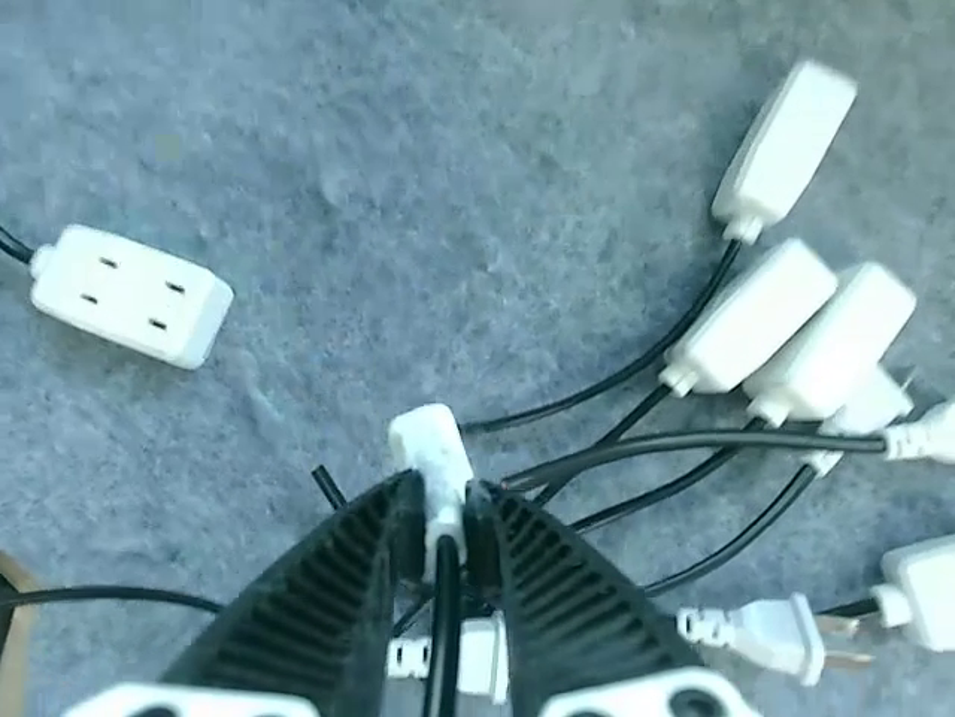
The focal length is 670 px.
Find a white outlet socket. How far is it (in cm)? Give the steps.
Location: (132, 298)
Opposite edges: (33, 257), (219, 327)
Apparent size = sqrt((219 - 33)^2 + (327 - 257)^2) = 199 px
Physical size: about 6.0 cm
Depth = focal length * physical size / apparent size = 670 * 6.0 / 199 = 20.2 cm
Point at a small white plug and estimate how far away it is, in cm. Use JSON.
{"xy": [424, 444], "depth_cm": 14.4}
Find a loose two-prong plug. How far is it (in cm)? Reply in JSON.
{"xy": [769, 634], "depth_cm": 19.0}
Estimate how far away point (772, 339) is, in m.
0.195
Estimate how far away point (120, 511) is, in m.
0.209
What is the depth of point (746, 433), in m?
0.201
